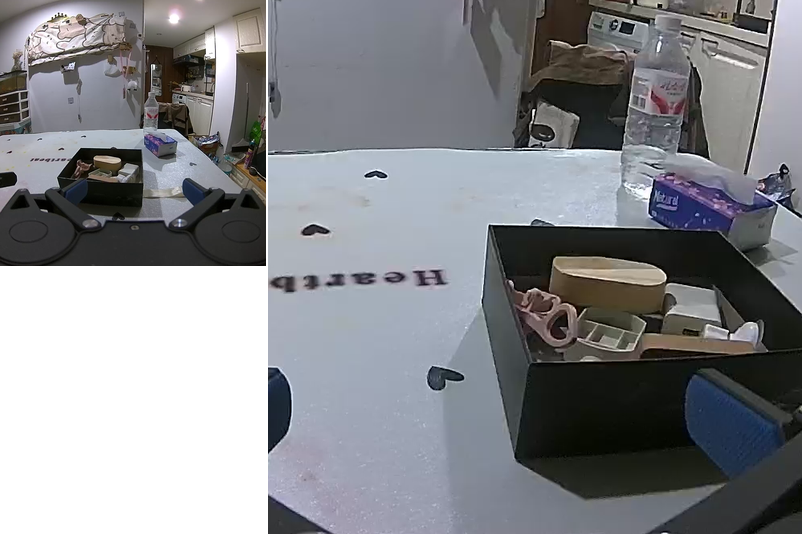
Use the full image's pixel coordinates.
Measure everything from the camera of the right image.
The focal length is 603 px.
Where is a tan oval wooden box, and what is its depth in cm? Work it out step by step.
Pixel: (607, 282)
Edges: (550, 277), (665, 290)
Apparent size = sqrt((665 - 550)^2 + (290 - 277)^2) = 116 px
True size: about 8.7 cm
Depth = focal length * true size / apparent size = 603 * 8.7 / 116 = 45.2 cm
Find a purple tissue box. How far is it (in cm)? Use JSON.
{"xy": [711, 206], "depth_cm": 58.9}
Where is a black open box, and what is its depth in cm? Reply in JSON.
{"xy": [602, 404], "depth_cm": 31.4}
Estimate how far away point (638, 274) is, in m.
0.440
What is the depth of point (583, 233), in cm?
46.6
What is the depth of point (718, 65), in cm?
227.1
